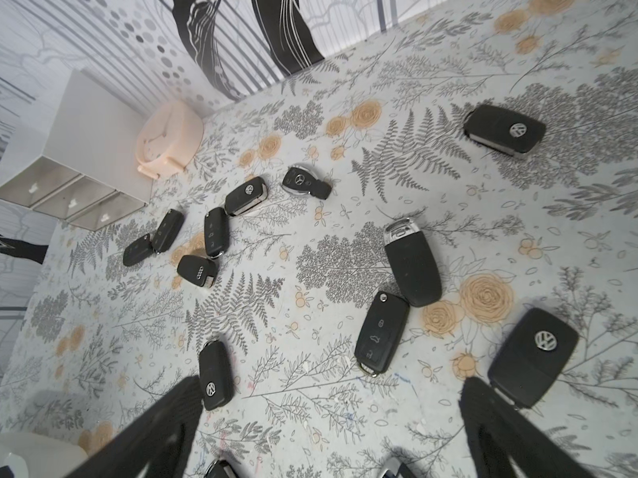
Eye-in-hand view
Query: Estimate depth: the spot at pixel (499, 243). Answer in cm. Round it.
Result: It's 23 cm away.
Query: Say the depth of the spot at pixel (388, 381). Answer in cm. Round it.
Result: 24 cm.
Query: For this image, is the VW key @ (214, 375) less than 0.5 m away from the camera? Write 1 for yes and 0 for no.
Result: 1
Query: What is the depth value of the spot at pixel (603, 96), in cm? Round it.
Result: That's 22 cm.
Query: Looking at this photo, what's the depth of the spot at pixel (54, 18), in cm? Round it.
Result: Around 40 cm.
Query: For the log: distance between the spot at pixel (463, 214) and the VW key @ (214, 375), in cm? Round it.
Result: Close to 30 cm.
